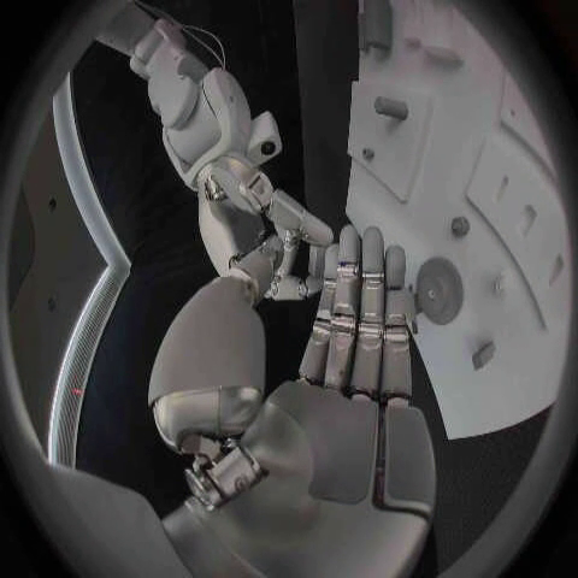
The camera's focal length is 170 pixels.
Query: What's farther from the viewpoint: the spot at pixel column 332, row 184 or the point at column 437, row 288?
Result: spot at pixel column 332, row 184
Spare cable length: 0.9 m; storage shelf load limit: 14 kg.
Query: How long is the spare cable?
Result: The spare cable is 0.9 m long.
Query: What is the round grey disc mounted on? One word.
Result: Board
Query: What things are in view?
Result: A grey robot hand, a second robot hand and arm, a pale board with pegs, slots and a round disc, and a bright light strip are in view.
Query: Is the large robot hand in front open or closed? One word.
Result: Open
